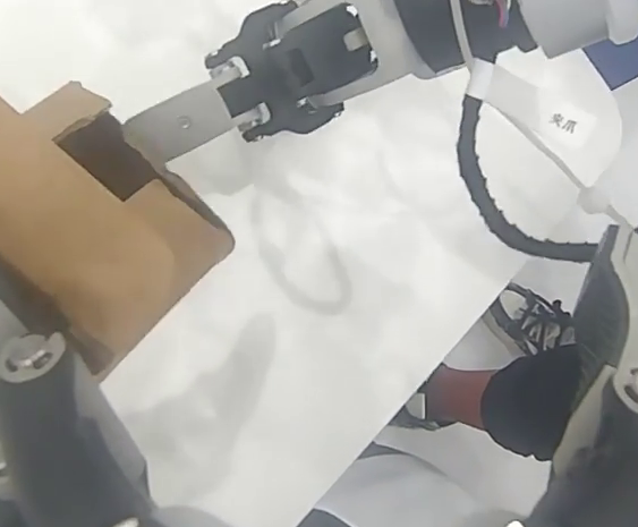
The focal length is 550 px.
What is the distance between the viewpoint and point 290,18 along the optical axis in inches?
7.65

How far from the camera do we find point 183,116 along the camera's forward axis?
0.648ft

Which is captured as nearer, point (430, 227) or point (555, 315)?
point (430, 227)

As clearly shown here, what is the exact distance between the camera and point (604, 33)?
0.553ft

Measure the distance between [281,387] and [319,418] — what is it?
0.085 ft

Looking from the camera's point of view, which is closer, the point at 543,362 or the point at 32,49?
the point at 32,49

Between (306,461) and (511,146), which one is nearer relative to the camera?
(306,461)

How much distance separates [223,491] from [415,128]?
232 millimetres

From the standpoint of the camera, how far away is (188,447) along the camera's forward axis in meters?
0.26

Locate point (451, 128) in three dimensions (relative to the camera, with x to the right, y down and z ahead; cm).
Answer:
(8.8, -9.0, 35.2)

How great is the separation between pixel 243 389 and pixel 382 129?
0.17m

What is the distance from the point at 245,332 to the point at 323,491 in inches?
3.47

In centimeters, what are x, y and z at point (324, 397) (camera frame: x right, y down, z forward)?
(0.3, 6.9, 29.0)

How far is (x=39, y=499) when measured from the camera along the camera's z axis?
68mm

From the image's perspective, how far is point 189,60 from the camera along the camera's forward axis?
0.958ft

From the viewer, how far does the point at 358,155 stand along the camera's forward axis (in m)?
0.32

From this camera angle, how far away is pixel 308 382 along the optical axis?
28.8 cm

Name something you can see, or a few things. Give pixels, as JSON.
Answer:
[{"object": "black ribbed cable", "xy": [467, 161]}]
